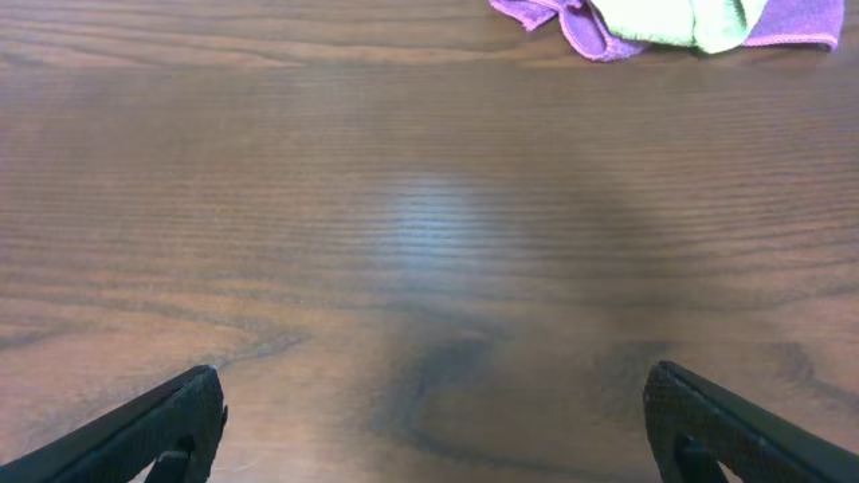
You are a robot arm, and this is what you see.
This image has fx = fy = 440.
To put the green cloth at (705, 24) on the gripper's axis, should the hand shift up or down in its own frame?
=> up
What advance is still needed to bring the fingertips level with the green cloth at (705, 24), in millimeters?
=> 228 mm
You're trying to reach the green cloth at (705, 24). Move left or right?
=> right
